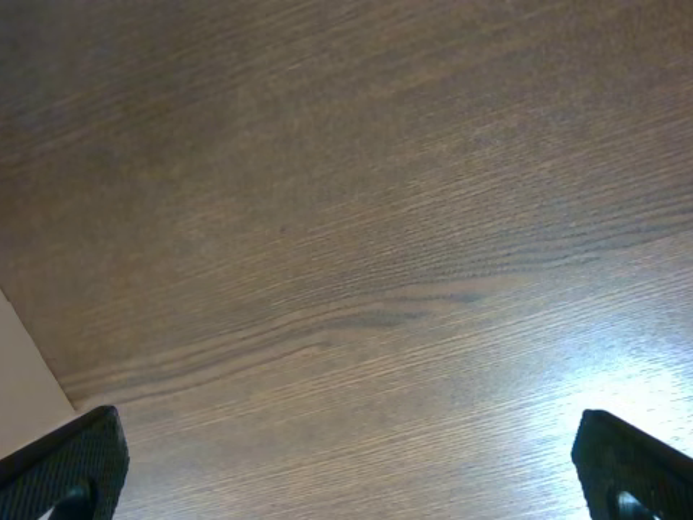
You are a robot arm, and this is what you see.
Determine whether the spot at (103, 460) is positioned at a distance of less than 6 cm from the camera.
(a) No
(b) Yes
(a)

What distance is the spot at (342, 211) from the camera at?
(a) 68.5 cm
(b) 28.9 cm
(c) 44.5 cm
(d) 105.4 cm
(b)

Camera distance of the spot at (666, 178)?
(a) 26.9 cm
(b) 17.7 cm
(a)

how far the spot at (686, 68) from the spot at (558, 64)
(a) 7.2 cm
(b) 17.0 cm
(c) 11.1 cm
(a)

From the camera's point of view, is the spot at (365, 462) more than 60 cm away?
(a) Yes
(b) No
(b)

Please report the distance between the lens and the spot at (686, 68).
(a) 42.3 cm
(b) 26.2 cm
(c) 68.4 cm
(b)

So how far away from us is the spot at (552, 122) in this picture?
(a) 16.2 cm
(b) 77.0 cm
(c) 45.8 cm
(d) 27.2 cm
(d)

How far would I have to move to get from the spot at (342, 211) to the spot at (666, 178) in a straight line?
(a) 19.2 cm
(b) 9.1 cm
(c) 40.2 cm
(a)

